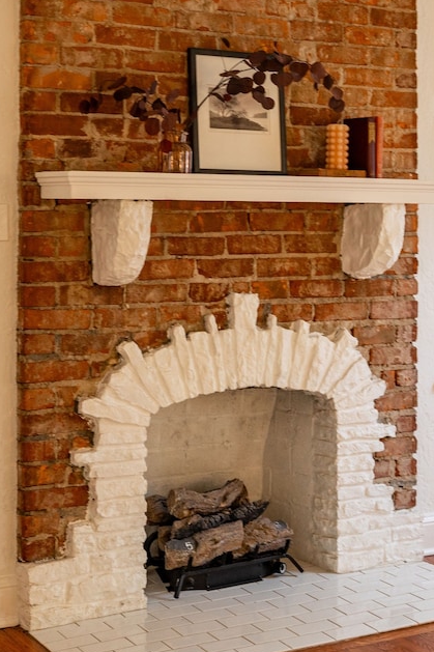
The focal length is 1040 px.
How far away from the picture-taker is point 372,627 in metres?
3.19

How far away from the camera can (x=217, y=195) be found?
3178 mm

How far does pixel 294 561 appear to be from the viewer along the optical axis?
12.2 ft

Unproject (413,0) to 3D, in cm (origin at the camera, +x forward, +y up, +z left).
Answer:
(373, 118, -71)

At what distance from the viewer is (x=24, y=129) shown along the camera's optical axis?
310 centimetres

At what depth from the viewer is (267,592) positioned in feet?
11.5

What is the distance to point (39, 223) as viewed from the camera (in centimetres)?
313

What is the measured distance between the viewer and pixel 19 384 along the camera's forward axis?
3184 mm

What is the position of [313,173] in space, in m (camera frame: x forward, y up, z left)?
(3.48, 0.51, -0.32)

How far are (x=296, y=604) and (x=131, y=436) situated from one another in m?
0.76

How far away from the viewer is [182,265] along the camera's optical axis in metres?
3.37

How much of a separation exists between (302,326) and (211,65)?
0.93 meters

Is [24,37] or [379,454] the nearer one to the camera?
[24,37]

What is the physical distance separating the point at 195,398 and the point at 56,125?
1.17 m

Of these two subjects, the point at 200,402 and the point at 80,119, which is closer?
the point at 80,119

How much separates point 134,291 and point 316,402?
859 millimetres

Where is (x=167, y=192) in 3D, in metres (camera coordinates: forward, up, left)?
(3.07, 0.40, 0.15)

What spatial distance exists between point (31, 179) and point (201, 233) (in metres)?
0.60

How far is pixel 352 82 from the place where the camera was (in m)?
3.63

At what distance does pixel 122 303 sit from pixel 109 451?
0.46 metres
